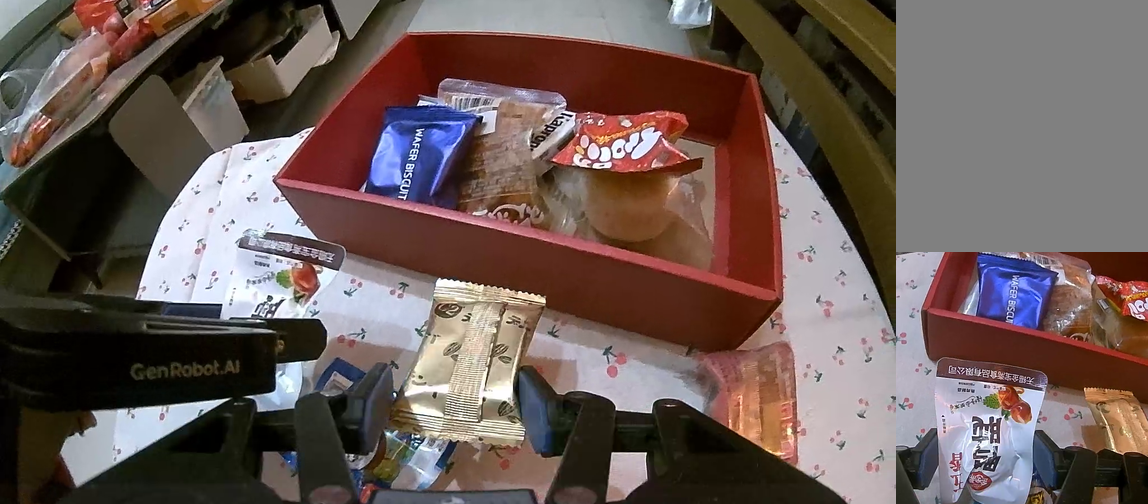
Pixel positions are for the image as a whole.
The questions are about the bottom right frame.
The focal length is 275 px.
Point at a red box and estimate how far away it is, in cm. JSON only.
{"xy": [1062, 361], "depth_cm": 21.6}
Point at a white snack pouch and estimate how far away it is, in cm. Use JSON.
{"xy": [989, 430], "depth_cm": 15.1}
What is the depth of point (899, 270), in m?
0.288
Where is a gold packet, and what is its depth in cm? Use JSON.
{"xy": [1121, 423], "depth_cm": 17.7}
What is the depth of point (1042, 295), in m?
0.241
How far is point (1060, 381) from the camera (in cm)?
24.7
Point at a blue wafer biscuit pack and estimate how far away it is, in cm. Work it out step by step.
Position in the image: (1013, 292)
Opposite edges: (977, 282), (1049, 299)
Apparent span = sqrt((1049 - 977)^2 + (299 - 282)^2) = 74 px
Physical span ≈ 6.8 cm
Distance from the camera = focal length * physical span / apparent span = 275 * 6.8 / 74 = 25.3 cm
